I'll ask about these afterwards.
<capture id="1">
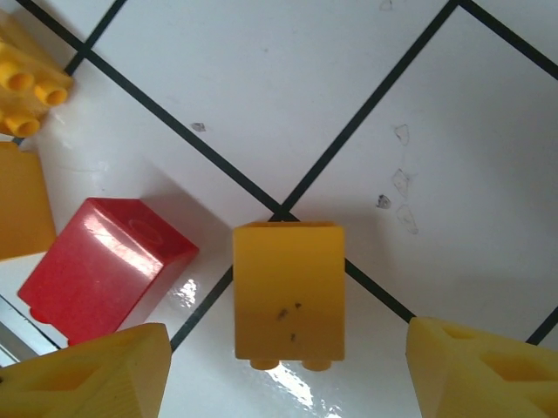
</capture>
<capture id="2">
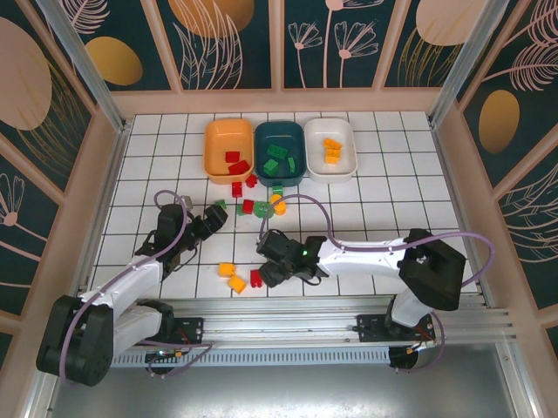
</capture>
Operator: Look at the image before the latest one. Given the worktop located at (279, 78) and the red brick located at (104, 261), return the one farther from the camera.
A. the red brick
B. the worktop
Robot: B
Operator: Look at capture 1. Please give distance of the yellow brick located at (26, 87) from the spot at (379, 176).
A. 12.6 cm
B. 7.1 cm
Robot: A
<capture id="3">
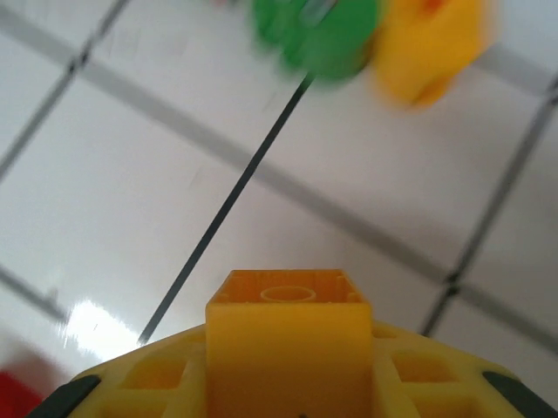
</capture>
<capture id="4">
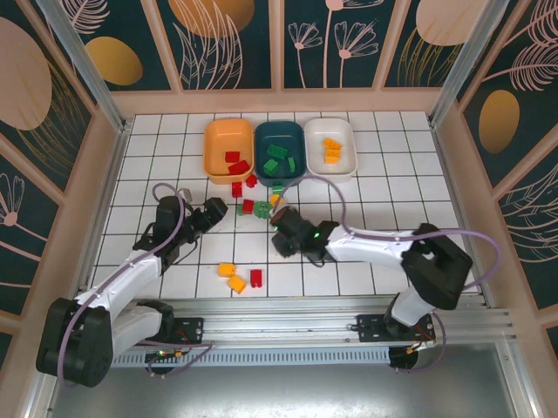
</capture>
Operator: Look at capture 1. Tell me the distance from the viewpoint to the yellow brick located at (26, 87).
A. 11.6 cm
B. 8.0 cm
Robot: A
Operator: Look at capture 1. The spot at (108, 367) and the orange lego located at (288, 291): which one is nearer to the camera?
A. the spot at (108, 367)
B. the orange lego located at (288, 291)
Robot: A
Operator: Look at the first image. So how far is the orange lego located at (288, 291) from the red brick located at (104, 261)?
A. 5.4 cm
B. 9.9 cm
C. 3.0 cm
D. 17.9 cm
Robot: A
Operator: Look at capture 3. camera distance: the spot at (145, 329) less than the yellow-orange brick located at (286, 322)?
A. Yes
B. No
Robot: B
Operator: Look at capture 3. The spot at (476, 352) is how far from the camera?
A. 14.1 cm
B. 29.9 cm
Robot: A
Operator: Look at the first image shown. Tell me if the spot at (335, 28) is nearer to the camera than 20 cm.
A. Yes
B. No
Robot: A
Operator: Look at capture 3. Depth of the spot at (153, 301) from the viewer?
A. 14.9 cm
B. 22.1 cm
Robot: A
